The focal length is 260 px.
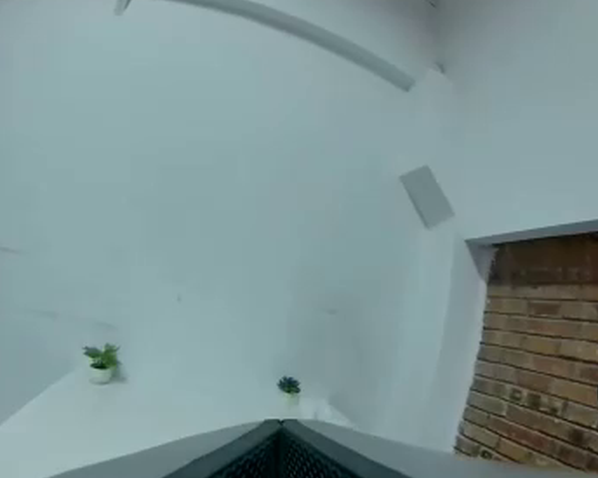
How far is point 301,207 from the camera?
2.725 ft

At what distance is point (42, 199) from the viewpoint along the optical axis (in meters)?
0.55

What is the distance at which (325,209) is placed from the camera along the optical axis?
0.86 metres

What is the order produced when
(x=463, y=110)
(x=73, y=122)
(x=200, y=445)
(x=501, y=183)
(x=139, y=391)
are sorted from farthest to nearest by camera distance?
(x=463, y=110), (x=501, y=183), (x=73, y=122), (x=139, y=391), (x=200, y=445)

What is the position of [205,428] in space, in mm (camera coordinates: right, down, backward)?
(-187, 381, -422)

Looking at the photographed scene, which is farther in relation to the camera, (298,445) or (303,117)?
(303,117)

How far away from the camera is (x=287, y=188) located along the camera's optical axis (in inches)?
32.50

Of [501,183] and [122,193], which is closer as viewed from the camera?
[122,193]

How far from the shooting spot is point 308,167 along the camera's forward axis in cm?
86.8

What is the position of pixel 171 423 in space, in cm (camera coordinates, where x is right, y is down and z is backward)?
(-25.6, 36.2, -40.3)

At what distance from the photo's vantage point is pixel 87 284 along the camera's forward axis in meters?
0.56

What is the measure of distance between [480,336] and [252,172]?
972 millimetres

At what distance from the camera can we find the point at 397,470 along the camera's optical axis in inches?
2.28

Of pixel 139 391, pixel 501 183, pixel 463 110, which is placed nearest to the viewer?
pixel 139 391

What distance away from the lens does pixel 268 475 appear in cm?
7.6

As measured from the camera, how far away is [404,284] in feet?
3.08

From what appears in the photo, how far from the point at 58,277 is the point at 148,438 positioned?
0.50m

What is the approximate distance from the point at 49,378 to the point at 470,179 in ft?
4.92

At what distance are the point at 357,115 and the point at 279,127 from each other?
334 millimetres

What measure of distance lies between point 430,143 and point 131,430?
1182mm

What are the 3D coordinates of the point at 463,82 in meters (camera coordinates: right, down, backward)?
(0.728, -0.722, -1.046)

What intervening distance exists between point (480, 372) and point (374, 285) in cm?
50.9

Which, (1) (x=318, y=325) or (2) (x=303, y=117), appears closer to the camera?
(1) (x=318, y=325)
